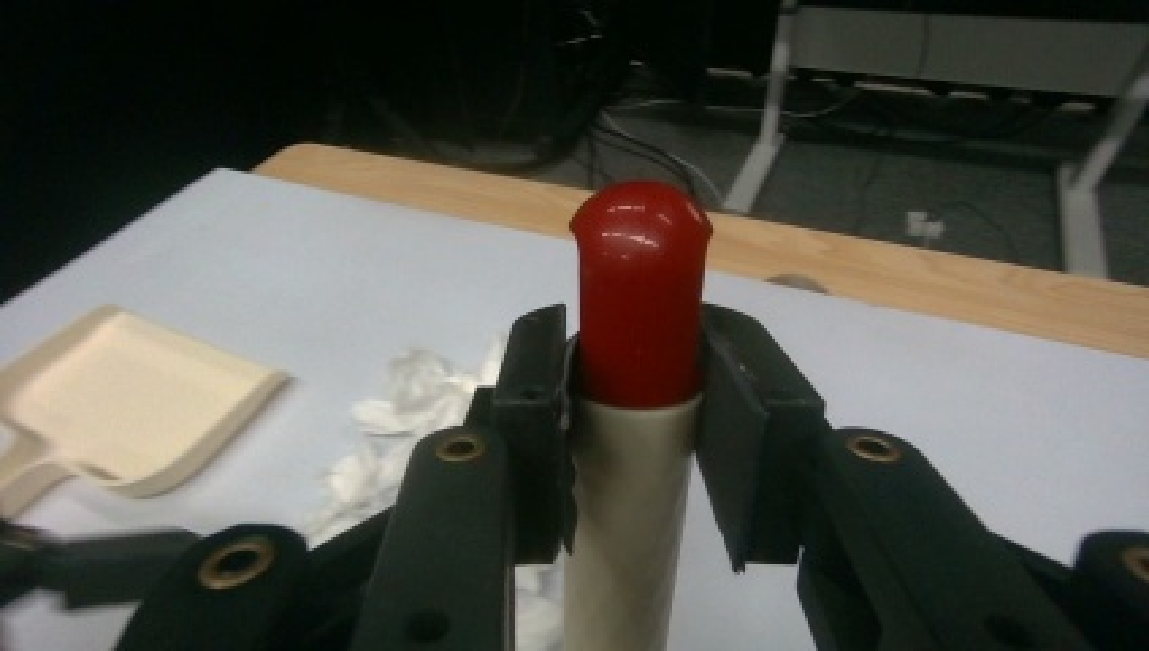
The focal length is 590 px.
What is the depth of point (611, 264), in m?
0.08
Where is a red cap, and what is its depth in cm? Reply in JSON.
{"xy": [640, 294], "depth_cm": 8.3}
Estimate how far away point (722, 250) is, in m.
0.46
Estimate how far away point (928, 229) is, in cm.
140.7
